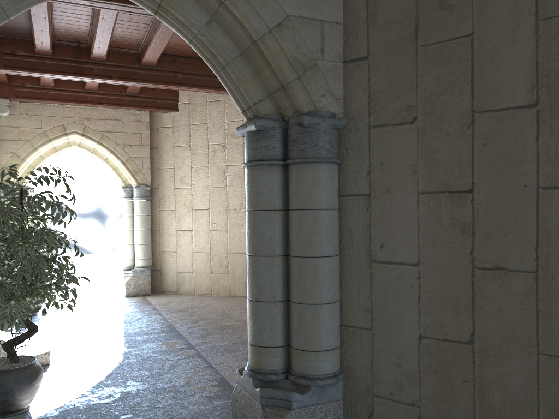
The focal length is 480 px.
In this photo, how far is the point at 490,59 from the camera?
206cm

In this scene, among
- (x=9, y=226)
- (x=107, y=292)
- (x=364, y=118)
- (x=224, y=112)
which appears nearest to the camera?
(x=364, y=118)

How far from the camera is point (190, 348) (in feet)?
15.1

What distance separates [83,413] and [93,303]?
13.9 feet

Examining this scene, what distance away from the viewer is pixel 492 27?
6.73ft

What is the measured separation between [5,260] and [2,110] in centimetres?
440

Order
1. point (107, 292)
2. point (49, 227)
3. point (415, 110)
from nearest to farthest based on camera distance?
1. point (415, 110)
2. point (49, 227)
3. point (107, 292)

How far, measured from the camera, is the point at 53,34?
213 inches

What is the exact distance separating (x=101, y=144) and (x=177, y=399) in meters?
5.18

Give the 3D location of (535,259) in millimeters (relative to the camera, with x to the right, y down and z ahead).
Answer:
(1049, 112, 1983)

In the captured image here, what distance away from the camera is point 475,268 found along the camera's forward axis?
6.98 feet

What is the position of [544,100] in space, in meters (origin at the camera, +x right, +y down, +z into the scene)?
(1.06, -0.53, 1.94)

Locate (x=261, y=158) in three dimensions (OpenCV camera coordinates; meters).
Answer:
(-0.09, -0.37, 2.42)

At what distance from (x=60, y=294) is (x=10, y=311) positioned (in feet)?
1.60

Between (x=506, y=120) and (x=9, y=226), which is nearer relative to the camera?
(x=506, y=120)

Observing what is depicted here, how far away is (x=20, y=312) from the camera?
303 cm

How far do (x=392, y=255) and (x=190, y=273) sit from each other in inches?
228

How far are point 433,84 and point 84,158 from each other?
26.7 ft

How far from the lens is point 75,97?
7116mm

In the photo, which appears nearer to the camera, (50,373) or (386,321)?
(386,321)

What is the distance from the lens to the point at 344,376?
8.37 ft

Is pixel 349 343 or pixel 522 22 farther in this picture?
pixel 349 343

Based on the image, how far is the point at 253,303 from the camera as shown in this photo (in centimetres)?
249
